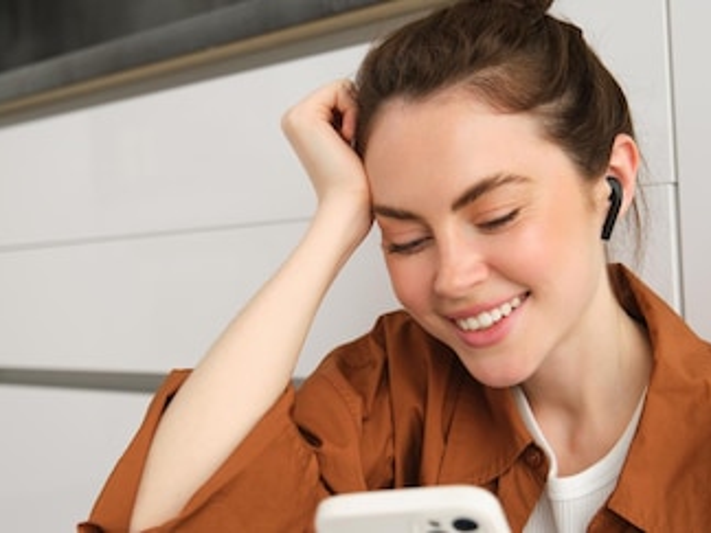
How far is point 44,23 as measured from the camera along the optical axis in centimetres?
204

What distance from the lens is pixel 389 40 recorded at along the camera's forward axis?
0.77 m

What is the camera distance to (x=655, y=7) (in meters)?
0.79

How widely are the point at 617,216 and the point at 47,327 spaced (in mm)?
787

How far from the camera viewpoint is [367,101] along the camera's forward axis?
0.76 meters

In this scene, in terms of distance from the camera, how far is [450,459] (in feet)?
2.58

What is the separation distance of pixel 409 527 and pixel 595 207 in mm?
363

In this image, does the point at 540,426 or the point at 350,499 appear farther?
the point at 540,426

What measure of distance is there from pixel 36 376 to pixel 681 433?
0.90 meters

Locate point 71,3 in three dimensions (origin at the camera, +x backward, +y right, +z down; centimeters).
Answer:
(-198, -53, -50)

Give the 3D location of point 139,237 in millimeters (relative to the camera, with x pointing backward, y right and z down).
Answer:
(-1166, -240, -32)

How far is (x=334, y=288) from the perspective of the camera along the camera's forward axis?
39.5 inches

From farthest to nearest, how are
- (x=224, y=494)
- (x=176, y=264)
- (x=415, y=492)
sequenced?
(x=176, y=264) > (x=224, y=494) > (x=415, y=492)

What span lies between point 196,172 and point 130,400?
272 mm

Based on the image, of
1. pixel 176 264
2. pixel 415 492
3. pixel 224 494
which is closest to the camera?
pixel 415 492

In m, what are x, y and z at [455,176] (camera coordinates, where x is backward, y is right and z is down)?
(-0.67, 0.06, -0.06)

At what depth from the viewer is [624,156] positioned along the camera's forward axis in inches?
28.8

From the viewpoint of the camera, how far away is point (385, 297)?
970 mm

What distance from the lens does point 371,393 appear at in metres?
0.81

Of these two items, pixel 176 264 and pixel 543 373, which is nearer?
pixel 543 373

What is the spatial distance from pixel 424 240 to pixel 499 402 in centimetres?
16

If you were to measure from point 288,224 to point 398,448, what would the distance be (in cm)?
31
